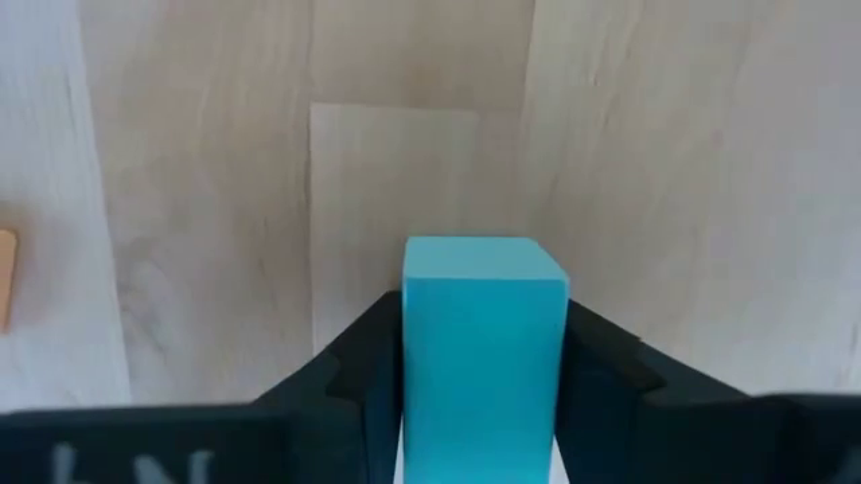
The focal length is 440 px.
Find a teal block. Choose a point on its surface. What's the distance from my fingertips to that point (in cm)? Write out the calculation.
Where the fingertips would meet: pixel (472, 313), depth ≈ 10.9 cm
Teal block: pixel (486, 283), depth ≈ 7.7 cm
Forward = object depth - fingertip depth = 7.7 - 10.9 = -3.2 cm
Right of the fingertips ≈ -0.1 cm
Down from the fingertips ≈ -1.1 cm
Straight-line distance = √(forward² + right² + down²) = √((-3.2)² + (-0.1)² + (-1.1)²) = 3.4 cm
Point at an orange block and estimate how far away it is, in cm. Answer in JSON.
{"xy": [7, 235], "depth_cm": 9.8}
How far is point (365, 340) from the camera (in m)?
0.076
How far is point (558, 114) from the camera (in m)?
0.096
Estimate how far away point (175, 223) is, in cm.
10.3
